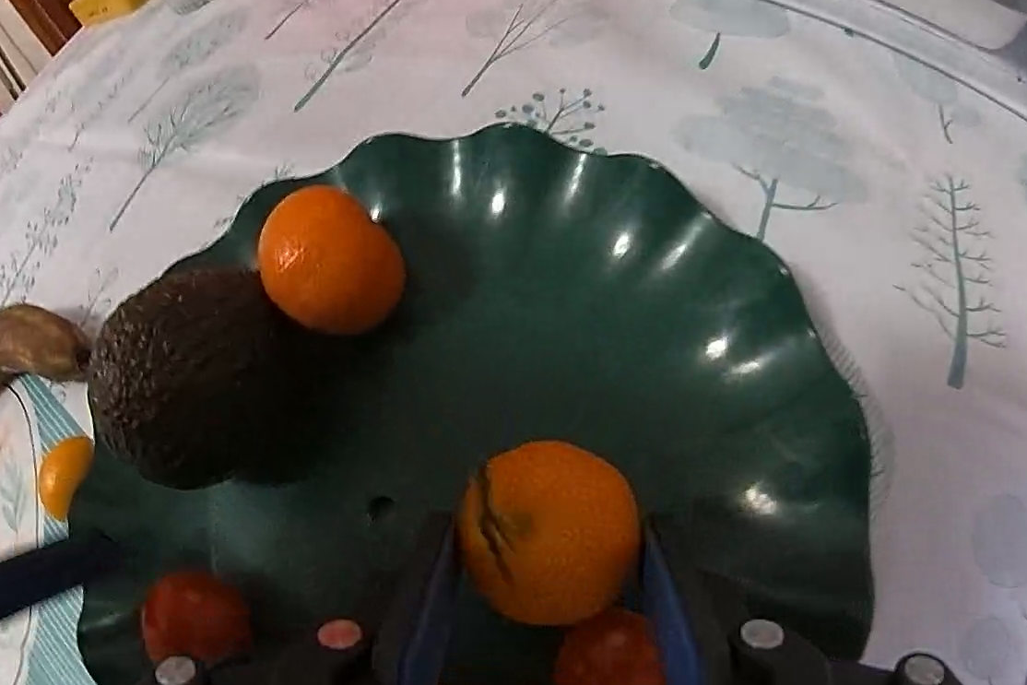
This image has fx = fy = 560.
Prompt: If this photo were cropped to just its right half, would most of the brown avocado survive the crop?
Response: no

Prompt: Dragging the mouse pointer from the small split-skinned orange at x=550, y=543 to the brown avocado in this image, which way would it move, left or right?
Response: left

Prompt: Rotate the picture 270 degrees clockwise. Does the small split-skinned orange at x=550, y=543 end up above or below the red tomato at x=195, y=618?
Response: above

